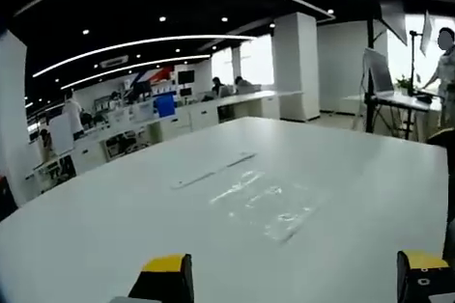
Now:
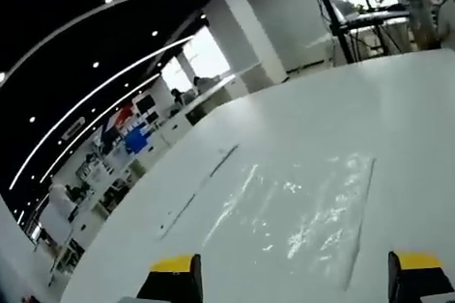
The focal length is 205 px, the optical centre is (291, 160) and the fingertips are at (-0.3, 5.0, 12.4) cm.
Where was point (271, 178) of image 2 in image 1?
[270, 184]
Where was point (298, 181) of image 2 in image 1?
[285, 191]
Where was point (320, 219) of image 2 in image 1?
[285, 216]
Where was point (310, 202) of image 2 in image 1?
[286, 205]
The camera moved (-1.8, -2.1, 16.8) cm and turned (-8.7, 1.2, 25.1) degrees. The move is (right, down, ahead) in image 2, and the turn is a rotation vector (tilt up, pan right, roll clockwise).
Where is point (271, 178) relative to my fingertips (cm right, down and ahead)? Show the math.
Same point in image 1: (270, 184)
Lens distortion: too large to triangulate
Depth ≈ 31.6 cm
Right of the camera = (x - centre x) × depth / focal length = (271 - 291) × 31.6 / 205 = -3.1 cm
Down from the camera = (y - centre y) × depth / focal length = (178 - 160) × 31.6 / 205 = 2.8 cm
Offset = (right, down, depth) - fingertips = (-3.1, 2.8, 31.6) - (-0.3, 5.0, 12.4) = (-2.8, -2.2, 19.2) cm
Between the fingers? no
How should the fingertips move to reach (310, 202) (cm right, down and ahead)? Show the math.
Same point in image 1: (286, 205)
Lens distortion: too large to triangulate
Depth ≈ 24.3 cm
Right of the camera = (x - centre x) × depth / focal length = (310 - 291) × 24.3 / 205 = 2.3 cm
Down from the camera = (y - centre y) × depth / focal length = (202 - 160) × 24.3 / 205 = 5.0 cm
Offset = (right, down, depth) - fingertips = (2.3, 5.0, 24.3) - (-0.3, 5.0, 12.4) = (2.6, 0.0, 11.9) cm
Between the fingers? no
